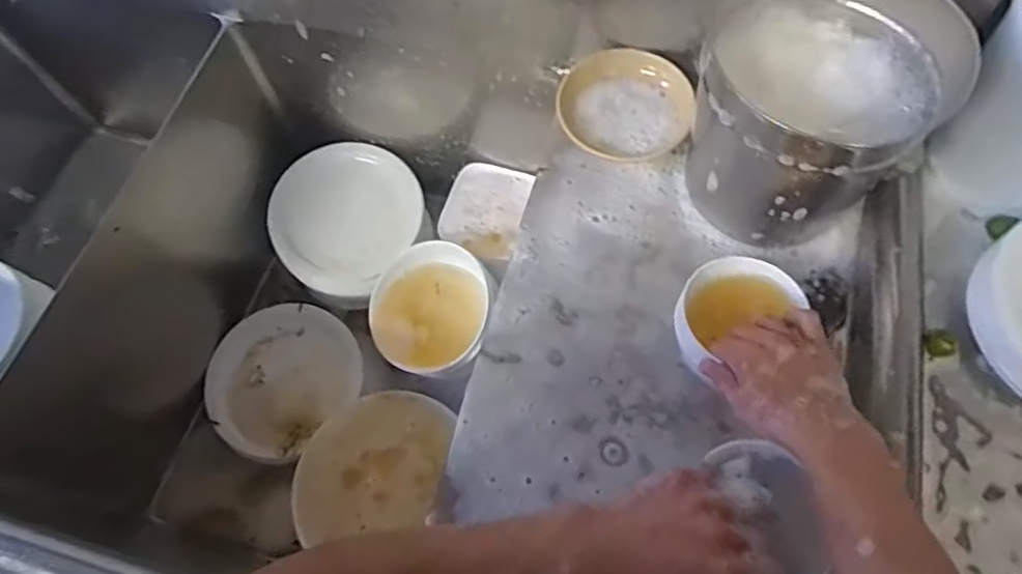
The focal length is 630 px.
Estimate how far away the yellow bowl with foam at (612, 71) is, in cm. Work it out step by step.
Opposite edges: (554, 105), (696, 105)
Actual size ≈ 15.4 cm
Size in pixels = 696 - 554 = 142 px
Depth = focal length · actual size / size in pixels = 630 · 15.4 / 142 = 68.3 cm
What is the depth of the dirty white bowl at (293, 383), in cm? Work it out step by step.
Opposite edges: (220, 438), (340, 319)
Actual size ≈ 25.1 cm
Size in pixels = √((340 - 220)² + (438 - 319)²) = 169 px
Depth = focal length · actual size / size in pixels = 630 · 25.1 / 169 = 93.6 cm
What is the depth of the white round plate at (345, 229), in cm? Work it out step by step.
Opposite edges: (266, 217), (423, 217)
Actual size ≈ 23.3 cm
Size in pixels = 423 - 266 = 157 px
Depth = focal length · actual size / size in pixels = 630 · 23.3 / 157 = 93.5 cm
